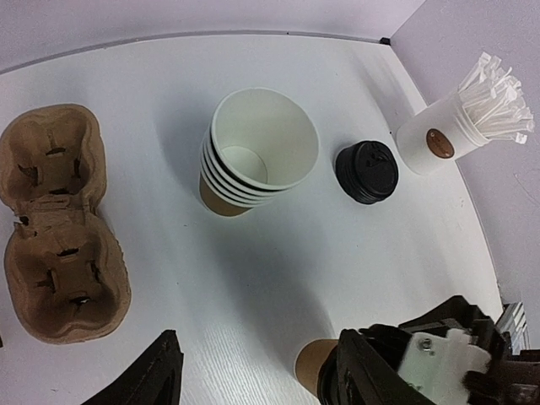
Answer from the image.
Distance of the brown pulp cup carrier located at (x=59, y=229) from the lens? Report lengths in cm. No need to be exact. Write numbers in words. Twenty centimetres
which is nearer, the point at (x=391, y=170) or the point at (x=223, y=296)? The point at (x=223, y=296)
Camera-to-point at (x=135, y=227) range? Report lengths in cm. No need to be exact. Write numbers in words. Twenty-nine centimetres
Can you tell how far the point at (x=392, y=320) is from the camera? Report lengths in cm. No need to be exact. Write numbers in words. Thirty-six centimetres
